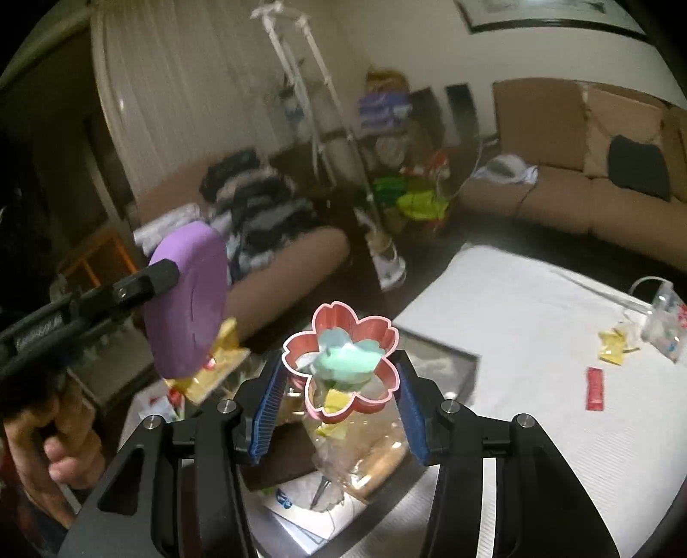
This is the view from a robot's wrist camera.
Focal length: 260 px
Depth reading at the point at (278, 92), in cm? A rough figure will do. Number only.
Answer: 109
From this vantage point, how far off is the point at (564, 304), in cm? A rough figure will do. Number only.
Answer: 38
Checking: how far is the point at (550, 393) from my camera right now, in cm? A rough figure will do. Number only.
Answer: 27
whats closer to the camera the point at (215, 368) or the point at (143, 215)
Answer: point at (215, 368)
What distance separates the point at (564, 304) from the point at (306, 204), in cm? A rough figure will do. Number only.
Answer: 92
